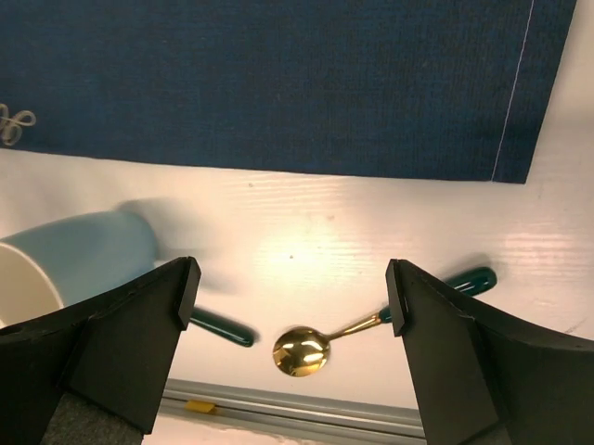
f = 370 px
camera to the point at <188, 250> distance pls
Roughly 12.3 in
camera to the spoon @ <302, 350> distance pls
Roughly 11.6 in
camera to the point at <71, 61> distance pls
Roughly 11.1 in
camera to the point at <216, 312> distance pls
Roughly 12.8 in
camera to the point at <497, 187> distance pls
Roughly 8.4 in
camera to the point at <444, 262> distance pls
Roughly 9.4 in
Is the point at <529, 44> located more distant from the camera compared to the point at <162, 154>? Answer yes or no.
No
